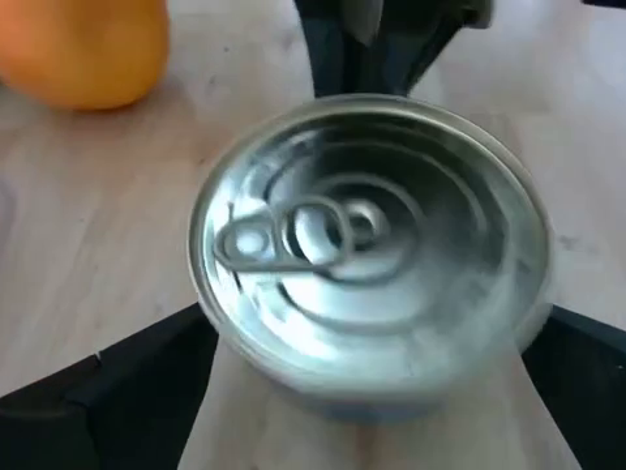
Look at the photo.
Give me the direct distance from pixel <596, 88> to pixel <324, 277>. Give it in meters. My estimate is 0.180 m.
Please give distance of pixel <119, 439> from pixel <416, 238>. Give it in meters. Best guess: 0.071 m.
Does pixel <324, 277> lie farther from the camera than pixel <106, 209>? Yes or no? no
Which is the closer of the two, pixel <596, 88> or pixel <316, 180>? Pixel <316, 180>, by the look of it.
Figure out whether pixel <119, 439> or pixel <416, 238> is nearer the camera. pixel <119, 439>
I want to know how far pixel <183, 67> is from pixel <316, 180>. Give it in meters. Just about 0.144 m.
